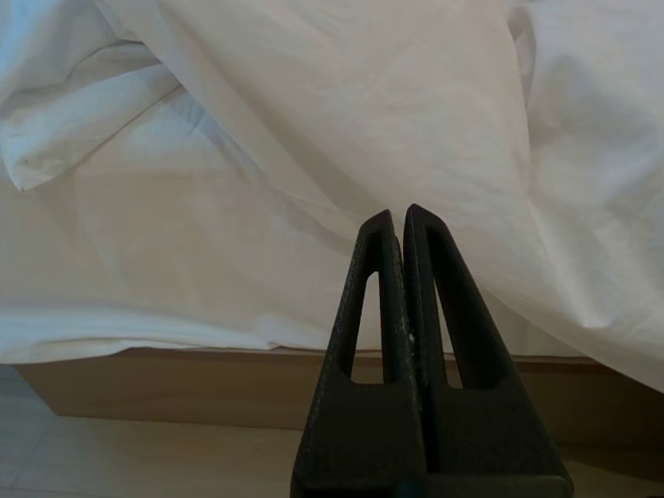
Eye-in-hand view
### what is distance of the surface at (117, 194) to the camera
50.7 centimeters

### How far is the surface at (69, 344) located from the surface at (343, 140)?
45.3 centimeters

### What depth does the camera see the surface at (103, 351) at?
60.2 centimeters

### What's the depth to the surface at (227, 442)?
83.9 centimeters

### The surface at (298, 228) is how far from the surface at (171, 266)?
16.2 centimeters

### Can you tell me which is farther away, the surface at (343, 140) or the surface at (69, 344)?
The surface at (69, 344)

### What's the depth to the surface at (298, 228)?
47.3 centimeters

